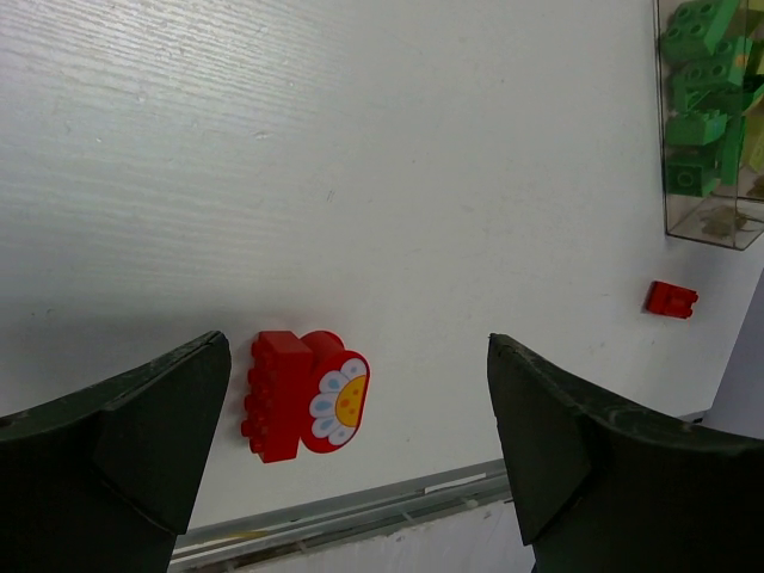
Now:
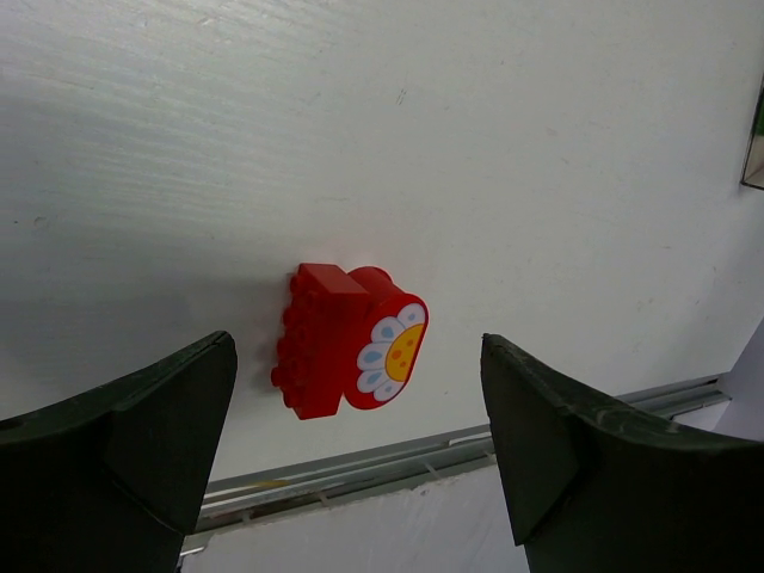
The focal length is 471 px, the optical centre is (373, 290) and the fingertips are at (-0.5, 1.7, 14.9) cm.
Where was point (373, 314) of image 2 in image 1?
[318, 369]
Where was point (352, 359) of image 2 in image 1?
[305, 408]
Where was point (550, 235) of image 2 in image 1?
[484, 293]
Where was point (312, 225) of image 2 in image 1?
[265, 300]
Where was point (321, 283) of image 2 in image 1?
[273, 346]
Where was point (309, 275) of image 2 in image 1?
[266, 340]
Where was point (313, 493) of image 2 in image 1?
[293, 543]
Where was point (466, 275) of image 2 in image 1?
[408, 332]
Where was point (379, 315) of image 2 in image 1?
[324, 370]
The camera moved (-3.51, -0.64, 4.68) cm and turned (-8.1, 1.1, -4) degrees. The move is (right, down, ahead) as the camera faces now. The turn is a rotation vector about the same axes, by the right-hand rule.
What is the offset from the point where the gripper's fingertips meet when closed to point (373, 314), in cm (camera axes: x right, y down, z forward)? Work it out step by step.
Same point in image 1: (318, 369)
Lens distortion: small
With the camera's turn undone = (318, 369) rotated by (8.1, -1.1, 4) degrees = (307, 298)
Parallax in x = 307 - 373 = -66 px
Pixels from centre = 307 - 373 = -66 px
Depth = (focal length × move right - pixels from centre × move ahead) / parallax = (471 × (-3.51) - (-66) × 4.68) / (-66) = (-1653.21 - (-308.88)) / (-66) = -1344.33 / (-66) = 20.4 cm
Right of the camera = (x - centre x) × depth / focal length = (373 - 373) × 20.4 / 471 = 0.0 cm
Down from the camera = (y - centre y) × depth / focal length = (314 - 290) × 20.4 / 471 = 1.0 cm
Offset = (right, down, depth) - fingertips = (0.0, 1.0, 20.4) - (-0.5, 1.7, 14.9) = (0.5, -0.7, 5.5) cm
Between the fingers? no
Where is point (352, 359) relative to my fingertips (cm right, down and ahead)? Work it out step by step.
Same point in image 1: (305, 408)
Lens distortion: small
With the camera's turn undone = (305, 408) rotated by (8.1, -1.1, 4) degrees = (292, 334)
Parallax in x = 292 - 352 = -60 px
Pixels from centre = 292 - 373 = -81 px
Depth = (focal length × move right - pixels from centre × move ahead) / parallax = (471 × (-3.51) - (-81) × 4.68) / (-60) = (-1653.21 - (-379.08)) / (-60) = -1274.13 / (-60) = 21.2 cm
Right of the camera = (x - centre x) × depth / focal length = (352 - 373) × 21.2 / 471 = -0.9 cm
Down from the camera = (y - centre y) × depth / focal length = (359 - 290) × 21.2 / 471 = 3.1 cm
Offset = (right, down, depth) - fingertips = (-0.9, 3.1, 21.2) - (-0.5, 1.7, 14.9) = (-0.4, 1.4, 6.3) cm
Between the fingers? no
